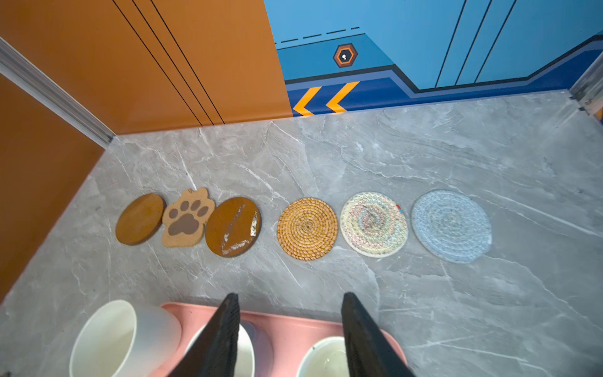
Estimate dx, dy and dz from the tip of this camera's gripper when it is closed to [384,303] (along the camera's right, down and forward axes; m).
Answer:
(0.127, 0.107, 0.199)

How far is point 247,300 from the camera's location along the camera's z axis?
1.096 ft

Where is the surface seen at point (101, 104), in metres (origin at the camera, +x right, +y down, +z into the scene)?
(-0.543, -0.206, 0.594)

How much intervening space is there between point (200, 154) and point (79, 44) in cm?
32.4

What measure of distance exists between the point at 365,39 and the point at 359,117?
0.459 ft

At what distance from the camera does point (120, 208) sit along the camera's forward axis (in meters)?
0.49

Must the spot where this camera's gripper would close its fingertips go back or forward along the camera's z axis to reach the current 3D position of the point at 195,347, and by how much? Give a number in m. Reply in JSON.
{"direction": "back", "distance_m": 0.029}

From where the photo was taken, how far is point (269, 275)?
1.135 feet

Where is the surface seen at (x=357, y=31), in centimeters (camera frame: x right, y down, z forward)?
(11.6, -25.8, 38.7)

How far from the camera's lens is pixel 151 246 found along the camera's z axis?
0.42 m

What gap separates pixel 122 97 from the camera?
0.57 meters

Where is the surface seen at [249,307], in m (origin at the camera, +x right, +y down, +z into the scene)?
(-0.070, 0.181, 0.328)

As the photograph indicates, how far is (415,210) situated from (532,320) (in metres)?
0.17

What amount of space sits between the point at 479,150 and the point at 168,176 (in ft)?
2.14

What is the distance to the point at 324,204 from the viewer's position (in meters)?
0.38

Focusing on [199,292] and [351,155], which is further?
[351,155]

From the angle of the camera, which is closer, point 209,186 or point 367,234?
point 367,234

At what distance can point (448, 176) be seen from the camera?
0.36 metres

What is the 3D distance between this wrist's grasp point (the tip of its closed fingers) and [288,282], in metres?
0.26

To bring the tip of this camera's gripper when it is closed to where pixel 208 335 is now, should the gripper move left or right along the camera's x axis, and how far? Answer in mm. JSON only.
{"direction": "left", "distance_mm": 27}

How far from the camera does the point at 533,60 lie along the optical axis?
39.3cm

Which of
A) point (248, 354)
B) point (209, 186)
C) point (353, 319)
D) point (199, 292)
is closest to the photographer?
point (353, 319)

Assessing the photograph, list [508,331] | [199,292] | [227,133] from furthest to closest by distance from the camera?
[227,133]
[199,292]
[508,331]

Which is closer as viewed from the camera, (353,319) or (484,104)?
(353,319)

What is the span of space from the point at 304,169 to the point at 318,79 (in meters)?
0.19

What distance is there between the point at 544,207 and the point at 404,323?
0.26 meters

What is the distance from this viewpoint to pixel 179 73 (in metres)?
0.49
